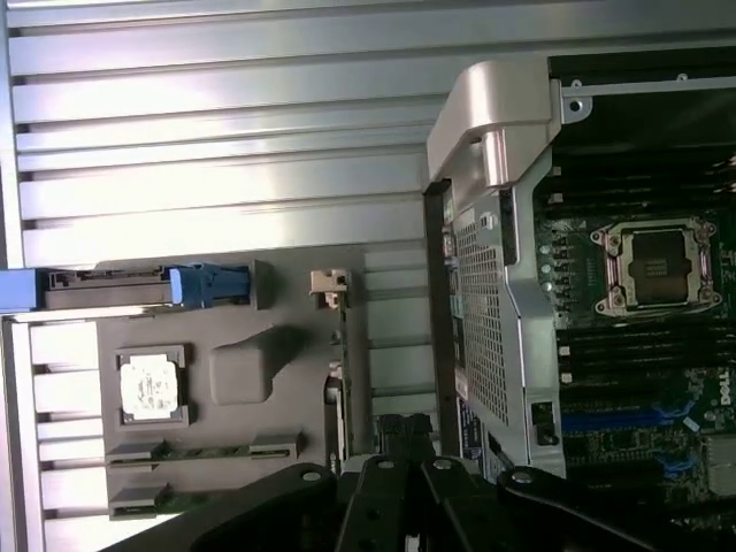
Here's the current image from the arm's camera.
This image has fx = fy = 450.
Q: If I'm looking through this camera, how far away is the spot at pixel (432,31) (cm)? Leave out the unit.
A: 37
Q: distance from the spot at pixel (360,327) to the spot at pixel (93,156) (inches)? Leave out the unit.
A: 10
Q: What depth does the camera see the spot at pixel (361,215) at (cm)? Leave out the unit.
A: 37
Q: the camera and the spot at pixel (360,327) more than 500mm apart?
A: No.
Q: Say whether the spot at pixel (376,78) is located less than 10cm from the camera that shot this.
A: No.
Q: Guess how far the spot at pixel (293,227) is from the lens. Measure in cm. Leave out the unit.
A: 37
